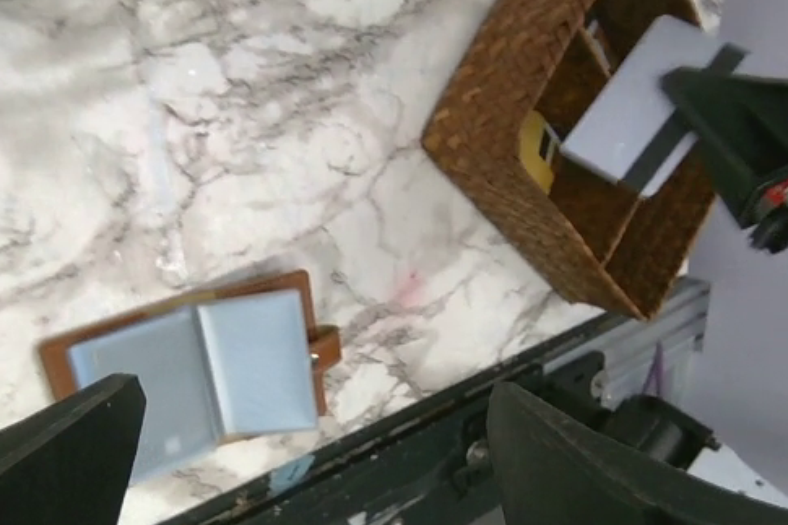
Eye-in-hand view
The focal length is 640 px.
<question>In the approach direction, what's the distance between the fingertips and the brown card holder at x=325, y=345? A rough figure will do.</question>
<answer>about 16cm</answer>
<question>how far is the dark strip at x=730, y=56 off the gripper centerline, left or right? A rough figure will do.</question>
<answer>21cm to the right</answer>
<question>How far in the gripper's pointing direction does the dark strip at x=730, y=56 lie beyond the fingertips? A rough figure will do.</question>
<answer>about 22cm</answer>
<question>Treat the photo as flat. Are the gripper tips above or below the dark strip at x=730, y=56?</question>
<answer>below</answer>
